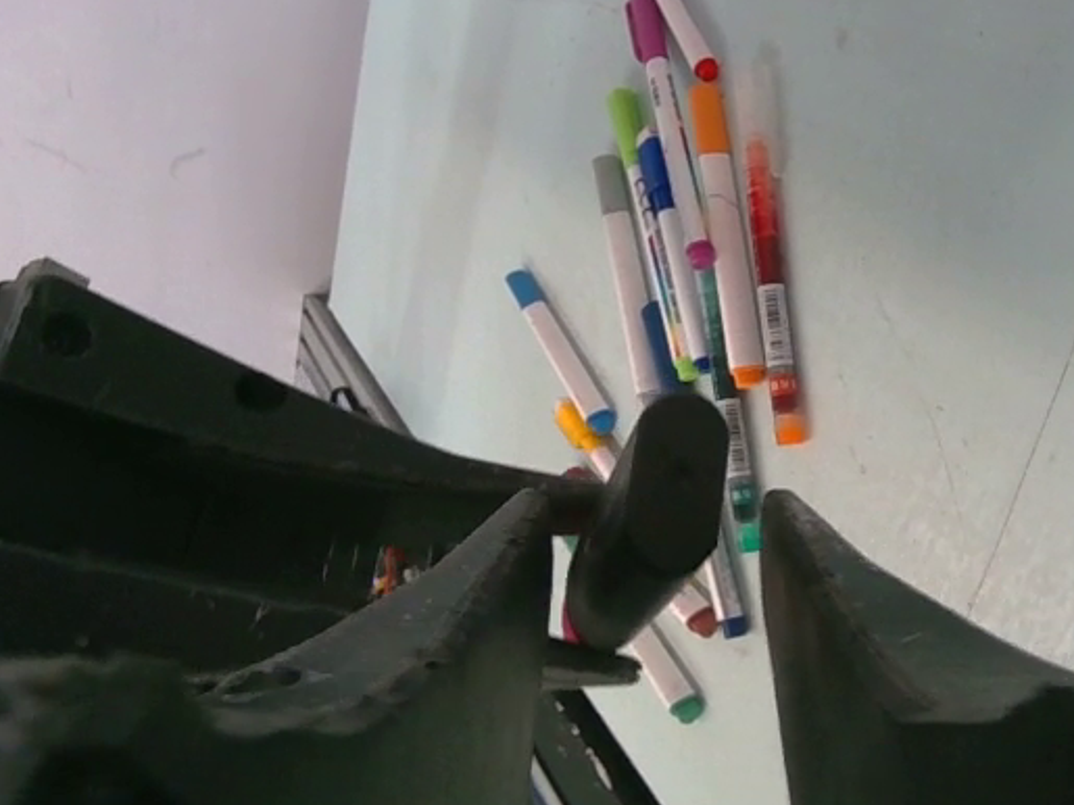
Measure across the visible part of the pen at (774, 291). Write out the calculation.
Actual size ≈ 14.3 cm
Edge pixels: (752, 70), (790, 442)
Size in pixels = √((790 − 752)² + (442 − 70)²) = 374 px
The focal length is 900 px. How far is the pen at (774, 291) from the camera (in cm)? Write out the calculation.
Distance from the camera = focal length × actual size / size in pixels = 900 × 14.3 / 374 = 34.4 cm
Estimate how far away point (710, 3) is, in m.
0.365
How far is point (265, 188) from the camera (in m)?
0.818
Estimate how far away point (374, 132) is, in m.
0.713
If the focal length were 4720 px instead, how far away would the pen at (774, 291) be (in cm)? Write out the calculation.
Distance from the camera = focal length × actual size / size in pixels = 4720 × 14.3 / 374 = 180.5 cm
